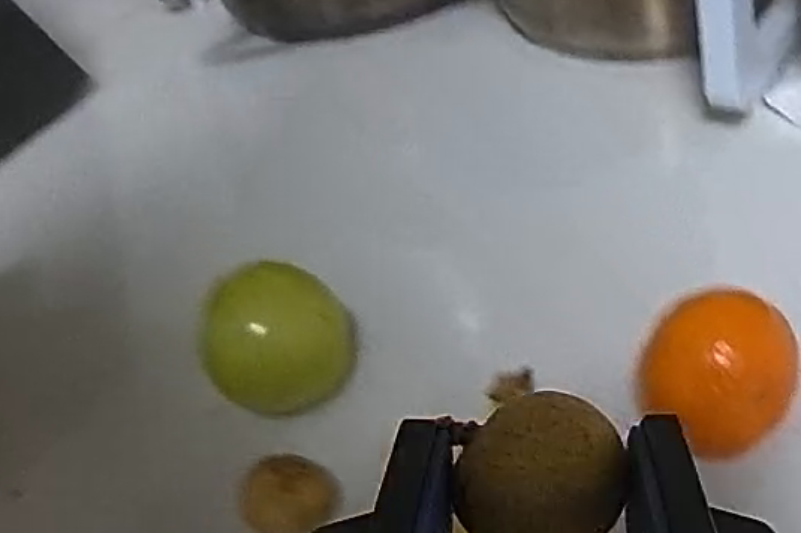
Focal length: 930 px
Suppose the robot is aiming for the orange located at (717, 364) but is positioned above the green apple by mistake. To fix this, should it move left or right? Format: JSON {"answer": "right"}
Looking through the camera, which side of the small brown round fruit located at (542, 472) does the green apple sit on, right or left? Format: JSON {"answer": "left"}
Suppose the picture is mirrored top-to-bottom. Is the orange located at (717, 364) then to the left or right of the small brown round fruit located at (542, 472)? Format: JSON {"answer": "right"}
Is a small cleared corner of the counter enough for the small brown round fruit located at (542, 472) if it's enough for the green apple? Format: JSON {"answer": "yes"}
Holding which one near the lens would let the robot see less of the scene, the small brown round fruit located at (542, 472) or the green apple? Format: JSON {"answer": "the green apple"}
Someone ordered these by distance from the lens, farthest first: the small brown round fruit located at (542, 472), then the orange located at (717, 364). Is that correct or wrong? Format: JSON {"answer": "wrong"}
